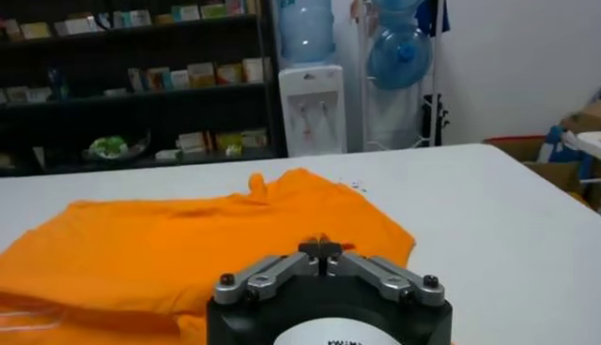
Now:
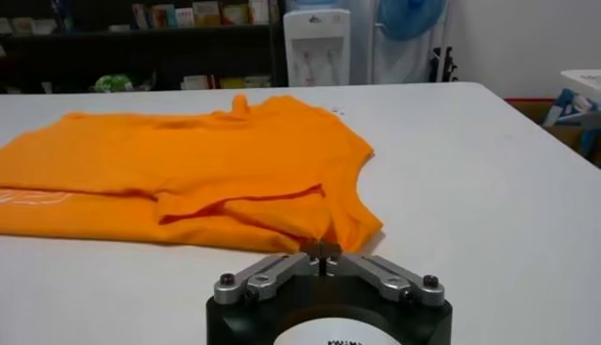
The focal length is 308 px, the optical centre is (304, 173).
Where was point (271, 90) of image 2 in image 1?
[282, 162]
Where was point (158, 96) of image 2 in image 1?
[165, 173]
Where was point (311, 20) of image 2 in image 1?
[305, 77]
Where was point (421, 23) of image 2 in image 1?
[412, 76]
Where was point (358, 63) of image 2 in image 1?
[353, 114]
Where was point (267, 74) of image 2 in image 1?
[262, 127]
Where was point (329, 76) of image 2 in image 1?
[325, 128]
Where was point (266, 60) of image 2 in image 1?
[261, 114]
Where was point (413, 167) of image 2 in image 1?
[464, 260]
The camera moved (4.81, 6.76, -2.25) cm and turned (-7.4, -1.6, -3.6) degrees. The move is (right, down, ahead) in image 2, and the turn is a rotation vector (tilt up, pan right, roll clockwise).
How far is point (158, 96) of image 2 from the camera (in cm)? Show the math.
Same point in image 1: (165, 173)
Lens distortion: small
With the camera's turn undone = (165, 173) rotated by (7.4, 1.6, 3.6) degrees = (175, 125)
Disparity in y = 125 - 96 = 29 px
Pixels from centre = 125 - 173 = -48 px
Depth = (focal length · move down - pixels from centre · move ahead) / disparity = (308 · 6.76 - (-48) · (-2.25)) / 29 = (2082.08 - 108) / 29 = 1974.08 / 29 = 68.1 cm
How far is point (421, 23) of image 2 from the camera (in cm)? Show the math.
Same point in image 1: (412, 76)
Lens distortion: small
With the camera's turn undone = (412, 76) rotated by (7.4, 1.6, 3.6) degrees = (435, 37)
Disparity in x = 435 - 421 = 14 px
Pixels from centre = 435 - 304 = 131 px
Depth = (focal length · move right - pixels from centre · move ahead) / disparity = (308 · 4.81 - 131 · (-2.25)) / 14 = (1481.48 - (-294.75)) / 14 = 1776.23 / 14 = 126.9 cm
